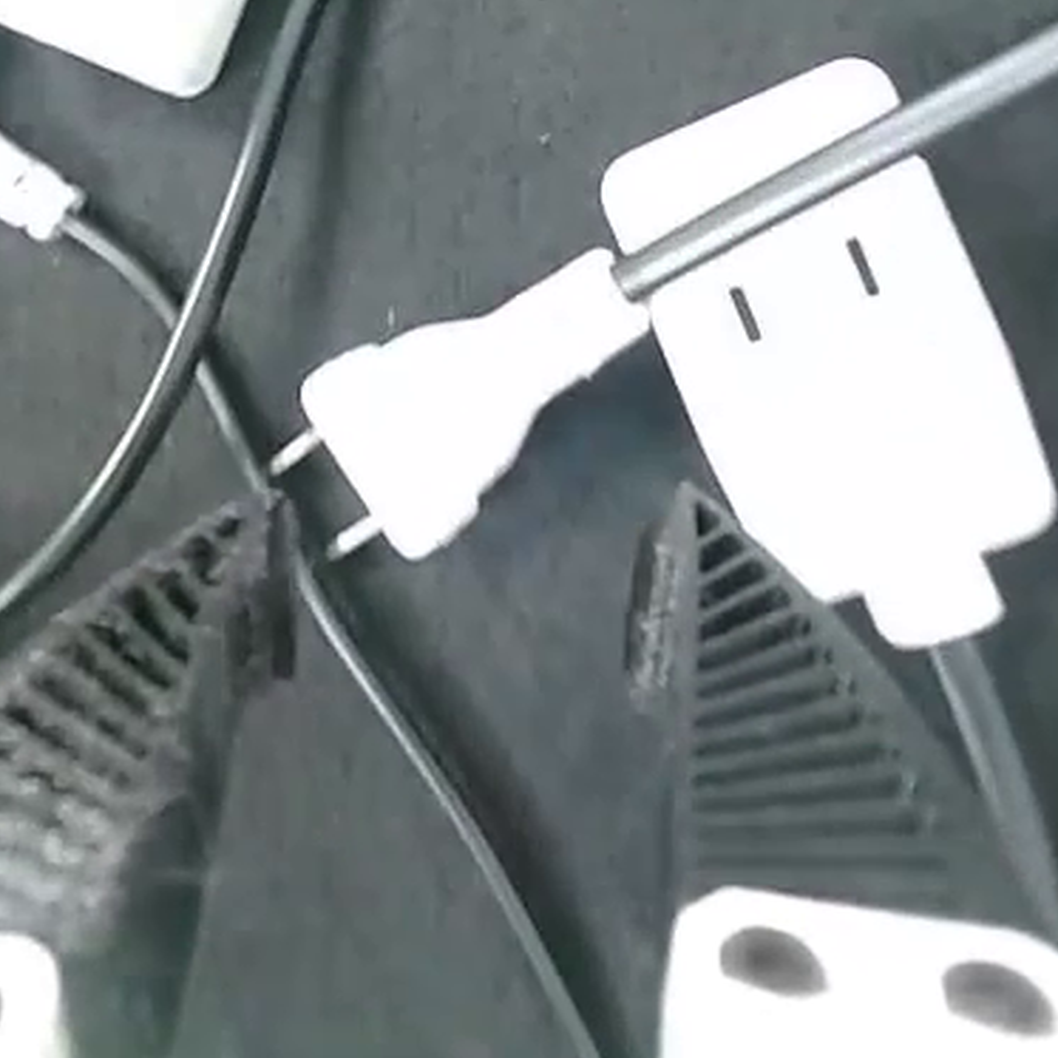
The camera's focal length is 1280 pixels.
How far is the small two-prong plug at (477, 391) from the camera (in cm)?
14.3
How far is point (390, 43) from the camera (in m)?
0.158
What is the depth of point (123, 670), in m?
0.102
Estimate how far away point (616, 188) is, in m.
0.134
